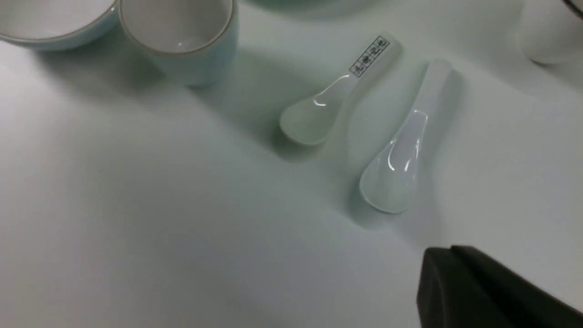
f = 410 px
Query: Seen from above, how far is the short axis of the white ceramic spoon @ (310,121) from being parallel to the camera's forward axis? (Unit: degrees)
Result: 41 deg.
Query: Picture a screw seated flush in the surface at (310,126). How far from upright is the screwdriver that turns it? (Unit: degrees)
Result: 5 deg.
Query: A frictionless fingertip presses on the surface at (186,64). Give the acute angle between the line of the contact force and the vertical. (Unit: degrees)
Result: 85 deg.
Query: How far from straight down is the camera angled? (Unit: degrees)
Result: 16 deg.
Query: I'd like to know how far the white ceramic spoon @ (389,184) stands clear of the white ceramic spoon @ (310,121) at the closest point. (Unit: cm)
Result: 2.6 centimetres.
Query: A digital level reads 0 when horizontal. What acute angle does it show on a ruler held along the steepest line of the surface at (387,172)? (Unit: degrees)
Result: 1 deg.
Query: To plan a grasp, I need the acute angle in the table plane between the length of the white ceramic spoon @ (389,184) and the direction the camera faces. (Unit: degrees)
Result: 31 deg.
